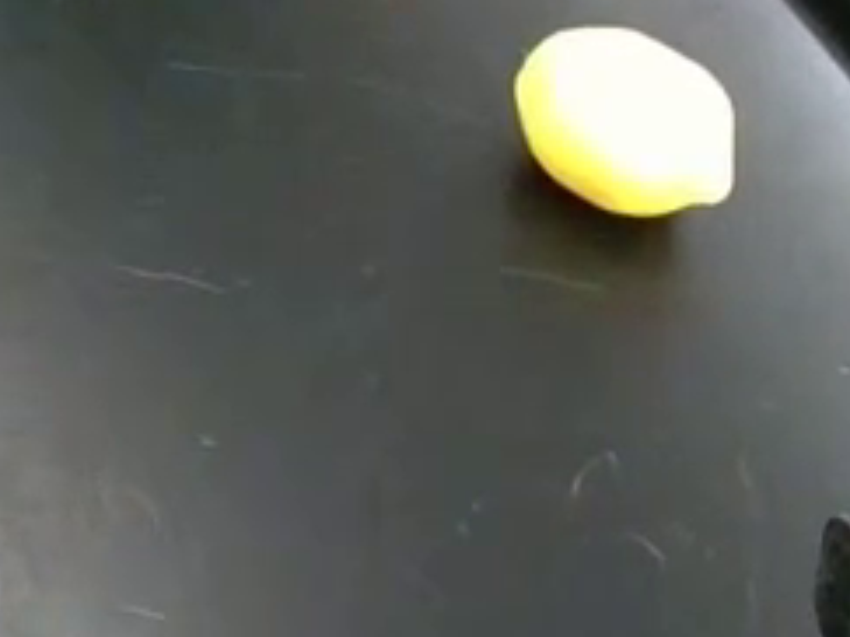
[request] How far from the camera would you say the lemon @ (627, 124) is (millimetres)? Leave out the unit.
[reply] 327
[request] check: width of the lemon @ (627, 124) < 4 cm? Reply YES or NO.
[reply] NO
